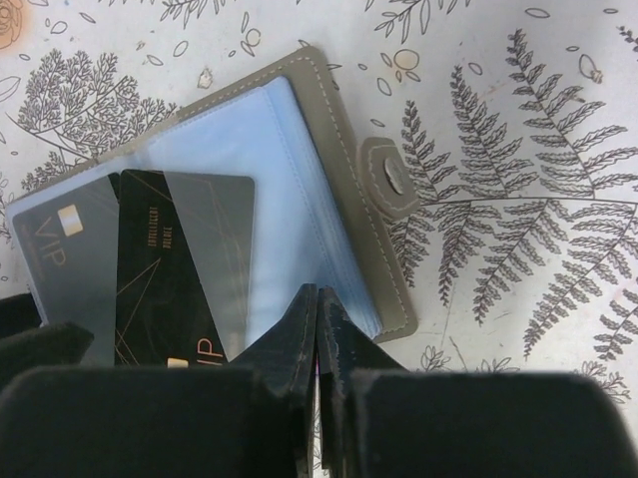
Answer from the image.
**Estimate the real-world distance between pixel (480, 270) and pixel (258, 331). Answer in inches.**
roughly 3.1in

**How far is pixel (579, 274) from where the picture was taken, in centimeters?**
roughly 13.3cm

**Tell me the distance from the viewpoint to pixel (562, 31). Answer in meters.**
roughly 0.128m

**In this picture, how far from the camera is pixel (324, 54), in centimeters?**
roughly 14.9cm

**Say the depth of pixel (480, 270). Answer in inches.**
roughly 5.6in

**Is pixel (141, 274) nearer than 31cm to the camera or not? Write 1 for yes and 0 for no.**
1

